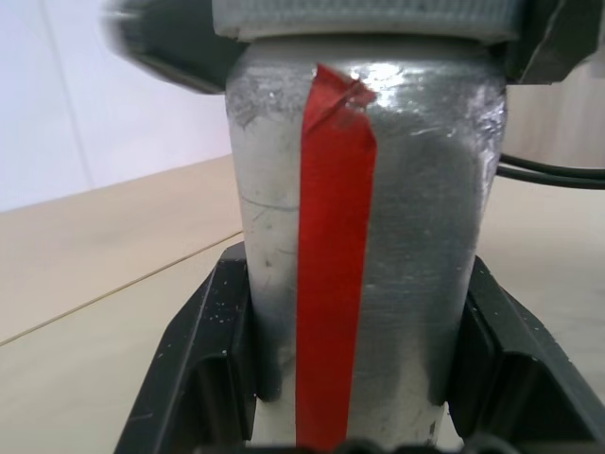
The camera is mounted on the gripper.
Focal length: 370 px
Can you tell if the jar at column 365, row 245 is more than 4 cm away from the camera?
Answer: Yes.
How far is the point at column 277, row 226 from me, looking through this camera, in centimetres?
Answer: 5.8
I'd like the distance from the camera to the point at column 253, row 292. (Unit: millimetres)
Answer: 67
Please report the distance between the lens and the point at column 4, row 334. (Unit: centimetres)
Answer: 24.2
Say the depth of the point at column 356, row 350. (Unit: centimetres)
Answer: 6.1
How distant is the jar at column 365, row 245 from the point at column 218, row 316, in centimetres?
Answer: 2.8
